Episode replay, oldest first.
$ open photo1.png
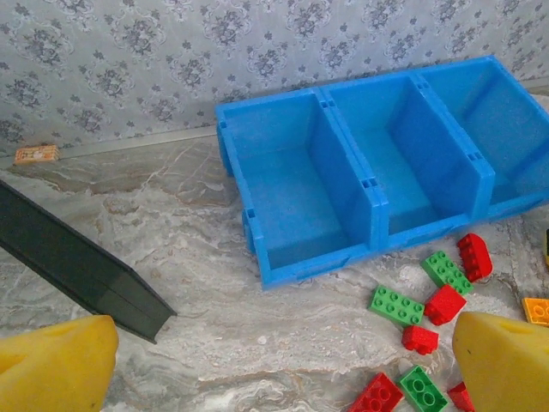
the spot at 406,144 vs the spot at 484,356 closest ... the spot at 484,356
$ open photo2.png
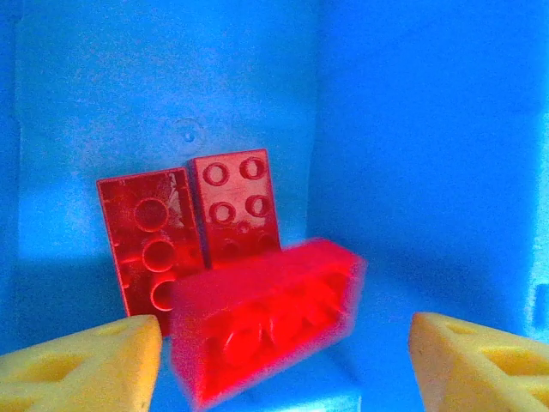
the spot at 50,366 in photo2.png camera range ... 71 mm
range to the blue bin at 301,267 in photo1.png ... 408 mm
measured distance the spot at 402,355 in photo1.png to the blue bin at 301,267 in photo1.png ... 170 mm
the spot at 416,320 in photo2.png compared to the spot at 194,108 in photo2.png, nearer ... the spot at 416,320 in photo2.png
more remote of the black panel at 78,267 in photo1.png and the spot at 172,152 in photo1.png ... the spot at 172,152 in photo1.png
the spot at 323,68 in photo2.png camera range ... 167 mm
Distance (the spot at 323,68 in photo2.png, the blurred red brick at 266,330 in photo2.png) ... 127 mm
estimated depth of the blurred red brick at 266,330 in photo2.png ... 103 mm
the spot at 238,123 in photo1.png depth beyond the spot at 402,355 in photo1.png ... 65 mm
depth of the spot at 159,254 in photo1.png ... 465 mm
